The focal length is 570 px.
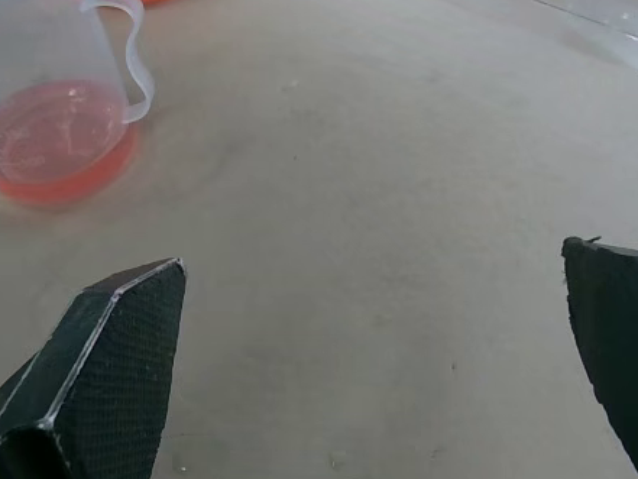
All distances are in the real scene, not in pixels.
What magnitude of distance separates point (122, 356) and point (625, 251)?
7.3cm

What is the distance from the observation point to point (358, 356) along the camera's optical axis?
0.169 meters

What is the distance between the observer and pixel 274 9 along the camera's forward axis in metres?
0.289

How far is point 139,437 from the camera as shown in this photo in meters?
0.078

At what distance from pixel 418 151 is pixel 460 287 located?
65 mm

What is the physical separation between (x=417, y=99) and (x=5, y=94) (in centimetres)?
15.8

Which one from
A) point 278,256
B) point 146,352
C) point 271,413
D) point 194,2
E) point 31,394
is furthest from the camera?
point 194,2

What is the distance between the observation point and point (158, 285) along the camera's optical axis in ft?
0.297

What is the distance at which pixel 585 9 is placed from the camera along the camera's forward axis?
0.288 m

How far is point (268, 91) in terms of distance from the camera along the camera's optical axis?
0.817ft

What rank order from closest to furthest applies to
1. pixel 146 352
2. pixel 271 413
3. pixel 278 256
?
pixel 146 352 < pixel 271 413 < pixel 278 256

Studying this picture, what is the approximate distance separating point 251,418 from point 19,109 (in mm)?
129

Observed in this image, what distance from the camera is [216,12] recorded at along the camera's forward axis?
288mm

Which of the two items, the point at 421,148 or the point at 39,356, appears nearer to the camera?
the point at 39,356

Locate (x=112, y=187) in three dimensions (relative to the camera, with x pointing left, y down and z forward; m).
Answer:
(0.081, -0.020, 0.219)

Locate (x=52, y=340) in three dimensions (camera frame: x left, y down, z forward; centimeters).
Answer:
(3.3, 1.2, 6.9)

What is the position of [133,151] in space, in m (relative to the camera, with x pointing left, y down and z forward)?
(0.076, -0.036, 0.229)

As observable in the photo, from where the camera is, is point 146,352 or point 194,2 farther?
point 194,2

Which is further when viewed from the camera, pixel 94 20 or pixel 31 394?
pixel 94 20

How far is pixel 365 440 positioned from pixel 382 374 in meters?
0.020

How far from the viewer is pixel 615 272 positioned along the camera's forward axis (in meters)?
0.083

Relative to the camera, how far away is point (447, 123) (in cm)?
23.6

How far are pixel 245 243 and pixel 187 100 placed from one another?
84 mm
